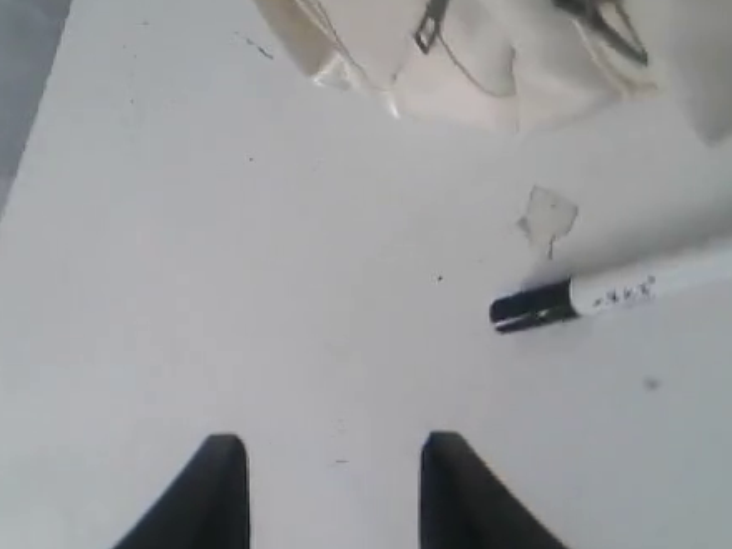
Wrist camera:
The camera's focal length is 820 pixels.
i need the depth for pixel (401, 103)
Roughly is fine. Use a full sentence.
Answer: From the look of it, pixel (401, 103) is 300mm from the camera.
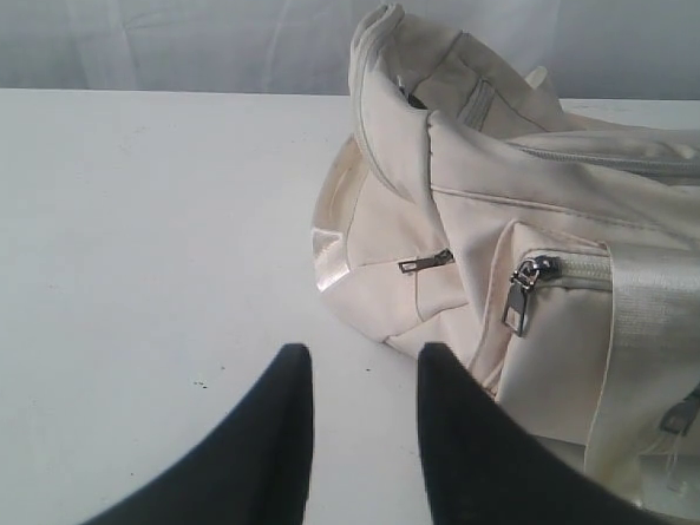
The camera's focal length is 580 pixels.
i need the depth for pixel (69, 394)
Roughly is fine. Use a full sentence.
Answer: From the look of it, pixel (69, 394) is 321mm from the camera.
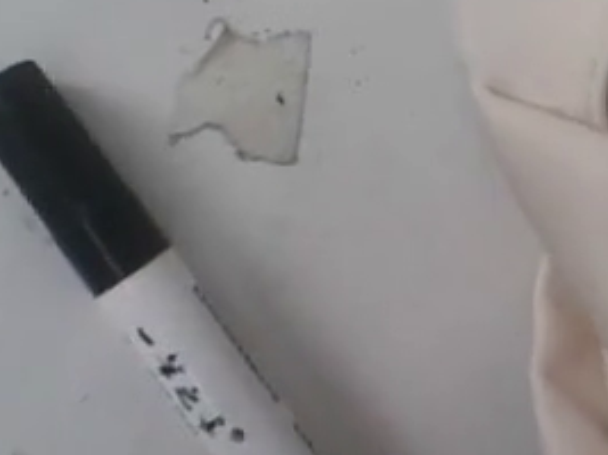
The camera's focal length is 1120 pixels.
i need the depth for pixel (331, 319)
Roughly is fine. Use a full sentence.
Answer: From the look of it, pixel (331, 319) is 178mm from the camera.
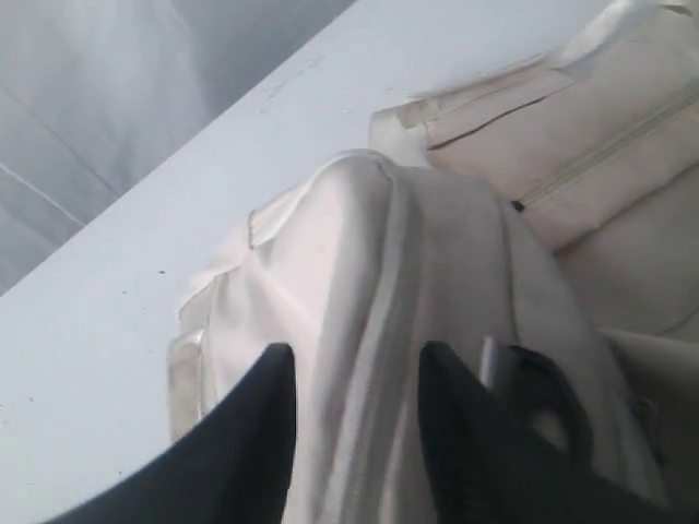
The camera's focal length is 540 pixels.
i need the depth for pixel (412, 460)
Roughly is fine. Use a full sentence.
Answer: From the look of it, pixel (412, 460) is 134mm from the camera.
